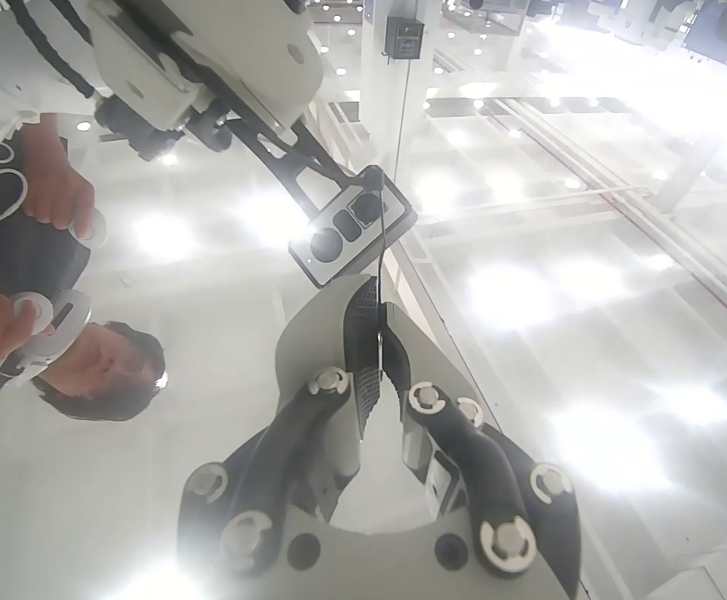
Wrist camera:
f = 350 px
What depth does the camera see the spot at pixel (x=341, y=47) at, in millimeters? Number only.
6949
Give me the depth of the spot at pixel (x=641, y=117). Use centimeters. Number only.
593.5
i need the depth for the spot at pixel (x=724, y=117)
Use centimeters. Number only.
435.7
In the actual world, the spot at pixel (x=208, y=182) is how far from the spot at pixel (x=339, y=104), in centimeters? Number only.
353.8
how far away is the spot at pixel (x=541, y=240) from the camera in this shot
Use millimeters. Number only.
5212
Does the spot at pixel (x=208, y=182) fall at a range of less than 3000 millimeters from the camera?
no
